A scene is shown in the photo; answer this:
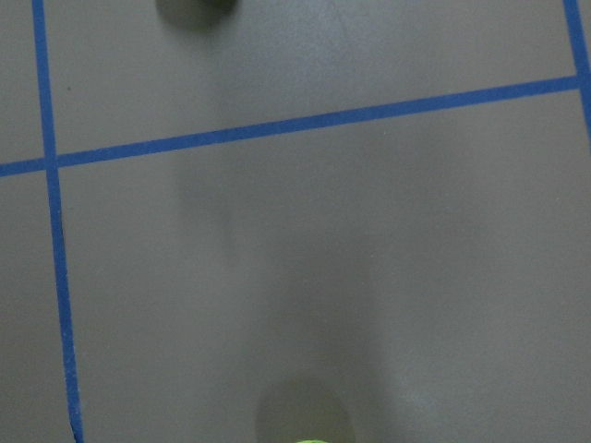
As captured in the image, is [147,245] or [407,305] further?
[147,245]

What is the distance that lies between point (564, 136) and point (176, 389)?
0.328 meters

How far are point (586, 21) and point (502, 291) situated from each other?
19.8cm

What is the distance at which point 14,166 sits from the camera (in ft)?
1.102

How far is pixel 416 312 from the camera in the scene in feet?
0.970

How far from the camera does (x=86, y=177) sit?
0.328 metres

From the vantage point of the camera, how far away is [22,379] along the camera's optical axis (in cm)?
32.6

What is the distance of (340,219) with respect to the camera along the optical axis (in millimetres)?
304

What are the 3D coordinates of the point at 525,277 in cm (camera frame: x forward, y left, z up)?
(28.9, -15.6, -3.9)

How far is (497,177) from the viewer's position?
0.294 m

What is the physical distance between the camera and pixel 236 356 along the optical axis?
30.9 cm

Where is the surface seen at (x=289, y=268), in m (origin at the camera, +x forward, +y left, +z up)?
(0.307, 0.004, -0.035)

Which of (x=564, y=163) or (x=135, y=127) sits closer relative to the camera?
(x=564, y=163)

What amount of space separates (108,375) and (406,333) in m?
0.222

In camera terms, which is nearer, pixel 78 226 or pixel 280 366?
pixel 280 366

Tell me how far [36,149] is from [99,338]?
155mm

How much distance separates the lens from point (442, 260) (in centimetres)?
29.5

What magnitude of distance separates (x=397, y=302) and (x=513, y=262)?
0.272 ft

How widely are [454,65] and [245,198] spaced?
0.176 meters

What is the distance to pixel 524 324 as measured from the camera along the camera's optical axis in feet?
0.943

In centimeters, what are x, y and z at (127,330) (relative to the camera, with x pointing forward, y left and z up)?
(31.8, 12.5, -8.3)
